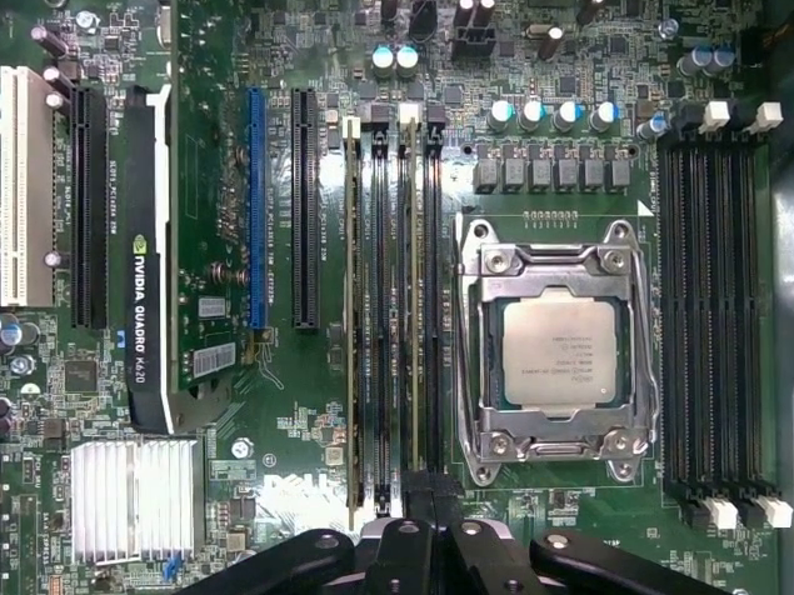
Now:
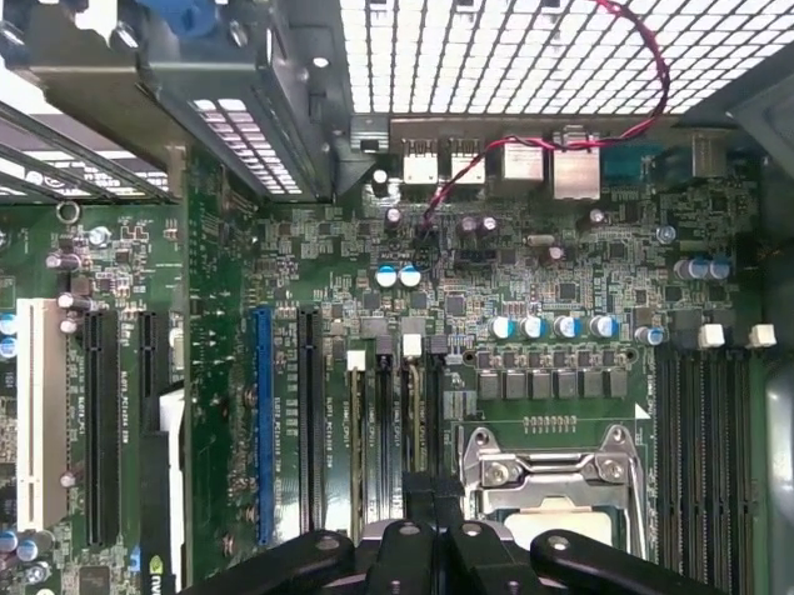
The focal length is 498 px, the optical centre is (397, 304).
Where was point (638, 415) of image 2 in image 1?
[641, 212]
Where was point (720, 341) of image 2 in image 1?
[726, 118]
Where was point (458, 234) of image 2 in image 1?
[456, 21]
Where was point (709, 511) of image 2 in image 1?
[714, 307]
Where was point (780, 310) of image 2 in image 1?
[787, 100]
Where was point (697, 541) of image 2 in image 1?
[702, 340]
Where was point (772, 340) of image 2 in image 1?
[779, 118]
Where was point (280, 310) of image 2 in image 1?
[274, 99]
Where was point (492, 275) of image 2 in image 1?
[490, 67]
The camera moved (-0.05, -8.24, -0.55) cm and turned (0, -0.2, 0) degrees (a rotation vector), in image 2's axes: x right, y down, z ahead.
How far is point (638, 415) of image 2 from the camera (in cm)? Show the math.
Match in image 1: (641, 212)
Lens distortion: small
Corrected for the turn = (641, 212) rotated by (0, 0.2, 0) degrees = (643, 212)
Parallax in y = 212 − 415 = -203 px
Pixels from centre = 212 − 304 = -92 px
Depth = (focal length × move down − pixels from centre × move ahead) / parallax = (498 × (-8.24) − (-92) × (-0.55)) / (-203) = (-4103.52 − 50.6) / (-203) = -4154.12 / (-203) = 20.5 cm
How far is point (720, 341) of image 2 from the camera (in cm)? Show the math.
Match in image 1: (726, 118)
Lens distortion: small
Corrected for the turn = (726, 118) rotated by (0, 0.2, 0) degrees = (729, 118)
Parallax in y = 118 − 341 = -223 px
Pixels from centre = 118 − 304 = -186 px
Depth = (focal length × move down − pixels from centre × move ahead) / parallax = (498 × (-8.24) − (-186) × (-0.55)) / (-223) = (-4103.52 − 102.3) / (-223) = -4205.82 / (-223) = 18.9 cm
